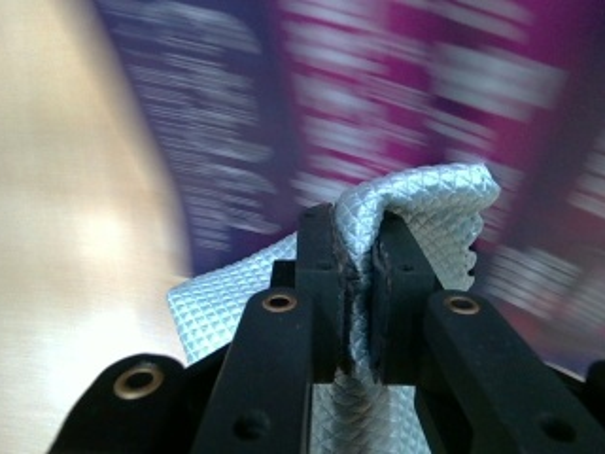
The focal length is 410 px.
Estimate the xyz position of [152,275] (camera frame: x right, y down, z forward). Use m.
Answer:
(-0.062, 0.020, 0.172)

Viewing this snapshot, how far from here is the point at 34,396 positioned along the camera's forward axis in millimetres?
151

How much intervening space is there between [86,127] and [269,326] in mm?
179

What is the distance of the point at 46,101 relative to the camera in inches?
8.05

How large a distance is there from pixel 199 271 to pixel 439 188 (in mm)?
110

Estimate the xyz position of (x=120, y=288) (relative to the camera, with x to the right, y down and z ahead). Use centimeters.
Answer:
(-7.4, 2.5, 16.9)

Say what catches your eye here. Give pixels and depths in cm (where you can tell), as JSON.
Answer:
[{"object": "pale grey textured cloth", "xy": [414, 214], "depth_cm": 10.6}, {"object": "blurred purple cover", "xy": [498, 104]}]

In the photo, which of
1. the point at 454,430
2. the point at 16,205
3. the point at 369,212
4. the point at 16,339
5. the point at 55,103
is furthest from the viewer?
the point at 55,103

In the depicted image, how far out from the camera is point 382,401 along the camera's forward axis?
0.300ft

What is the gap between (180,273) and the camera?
17.3cm

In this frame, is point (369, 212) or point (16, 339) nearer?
point (369, 212)

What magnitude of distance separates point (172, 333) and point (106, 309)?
0.029 meters

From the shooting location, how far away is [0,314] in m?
0.162

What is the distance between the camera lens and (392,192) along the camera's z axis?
0.318 feet

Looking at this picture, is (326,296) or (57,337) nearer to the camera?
(326,296)

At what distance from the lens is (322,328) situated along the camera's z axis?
0.078 metres

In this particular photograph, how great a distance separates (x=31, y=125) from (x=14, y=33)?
0.211 feet

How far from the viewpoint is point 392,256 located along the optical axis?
0.082 meters
